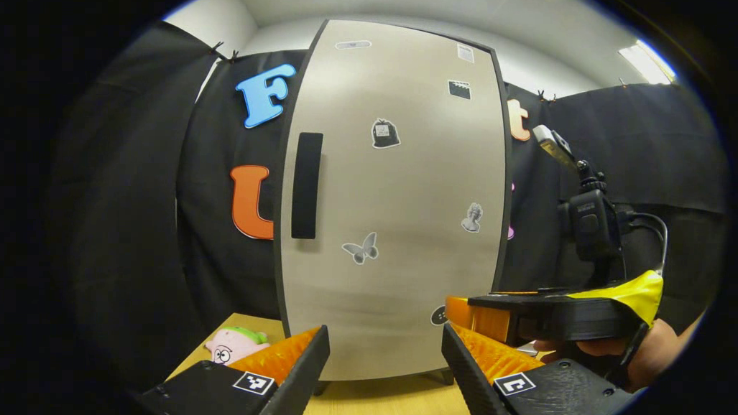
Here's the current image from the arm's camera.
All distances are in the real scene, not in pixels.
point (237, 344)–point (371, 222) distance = 51.3 cm
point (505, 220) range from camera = 34.9 cm
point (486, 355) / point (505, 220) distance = 32.5 cm
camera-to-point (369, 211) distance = 31.4 cm
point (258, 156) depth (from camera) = 74.0 cm
